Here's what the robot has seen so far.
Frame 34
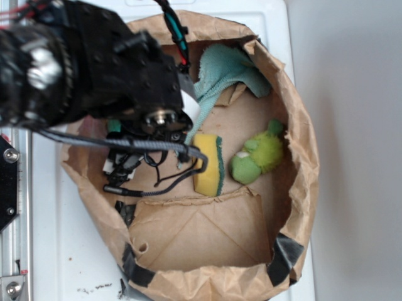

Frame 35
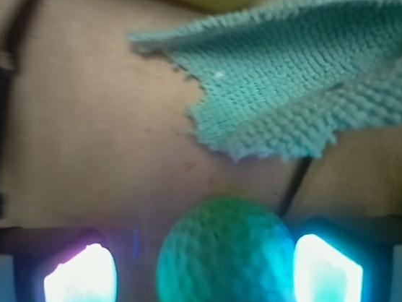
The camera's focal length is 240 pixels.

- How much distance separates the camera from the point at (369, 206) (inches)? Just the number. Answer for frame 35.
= 3.2
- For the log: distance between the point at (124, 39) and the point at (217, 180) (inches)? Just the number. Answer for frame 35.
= 2.3
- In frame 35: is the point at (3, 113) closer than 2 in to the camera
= No.
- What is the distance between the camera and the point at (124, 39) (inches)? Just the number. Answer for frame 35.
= 3.1
